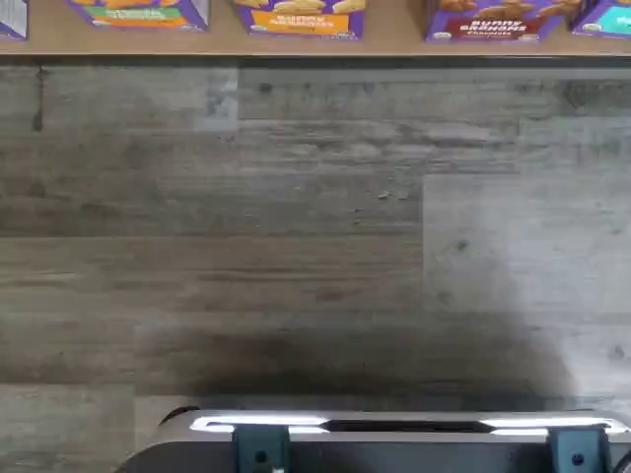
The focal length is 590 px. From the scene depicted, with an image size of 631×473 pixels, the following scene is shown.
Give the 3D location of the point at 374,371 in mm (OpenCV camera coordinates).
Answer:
(67, 166, 791)

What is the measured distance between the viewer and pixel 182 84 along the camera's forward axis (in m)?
0.795

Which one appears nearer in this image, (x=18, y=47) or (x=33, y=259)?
(x=18, y=47)

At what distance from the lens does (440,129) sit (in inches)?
31.03

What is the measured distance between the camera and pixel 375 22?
721mm

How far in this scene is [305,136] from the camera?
0.792 metres

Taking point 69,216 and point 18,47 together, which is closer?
point 18,47

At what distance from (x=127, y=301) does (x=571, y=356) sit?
0.592m

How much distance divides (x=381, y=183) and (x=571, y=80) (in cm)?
28.2

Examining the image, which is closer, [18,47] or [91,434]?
[18,47]

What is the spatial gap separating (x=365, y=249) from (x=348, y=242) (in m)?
0.024

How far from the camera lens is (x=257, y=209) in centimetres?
79.4

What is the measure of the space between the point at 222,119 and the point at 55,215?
10.12 inches

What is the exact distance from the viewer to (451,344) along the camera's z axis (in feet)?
2.588

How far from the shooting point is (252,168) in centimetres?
79.4

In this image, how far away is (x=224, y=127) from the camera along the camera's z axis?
2.606ft

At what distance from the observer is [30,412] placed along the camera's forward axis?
0.803 meters

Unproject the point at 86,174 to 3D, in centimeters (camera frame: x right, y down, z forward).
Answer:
(-31.8, -9.7, 79.9)

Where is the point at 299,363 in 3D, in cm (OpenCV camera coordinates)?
(-3.3, 15.5, 79.3)

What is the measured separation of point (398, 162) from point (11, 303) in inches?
21.72

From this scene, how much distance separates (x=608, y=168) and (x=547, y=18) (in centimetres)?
24.7
